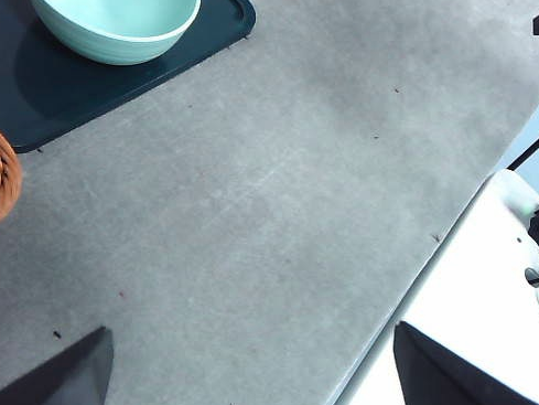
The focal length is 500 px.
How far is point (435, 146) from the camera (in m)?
0.499
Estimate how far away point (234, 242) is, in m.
0.361
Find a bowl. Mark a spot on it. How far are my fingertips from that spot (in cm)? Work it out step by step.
Where the fingertips would meet: at (259, 338), depth ≈ 12.3 cm
Bowl: at (110, 3), depth ≈ 40.1 cm
Ahead = object depth - fingertip depth = 40.1 - 12.3 = 27.8 cm
Right of the fingertips ≈ -11.6 cm
Down from the fingertips ≈ -20.0 cm
Total distance = sqrt(ahead^2 + right^2 + down^2) = sqrt(27.8^2 + (-11.6)^2 + (-20.0)^2) = 36.2 cm
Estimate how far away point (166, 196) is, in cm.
35.4
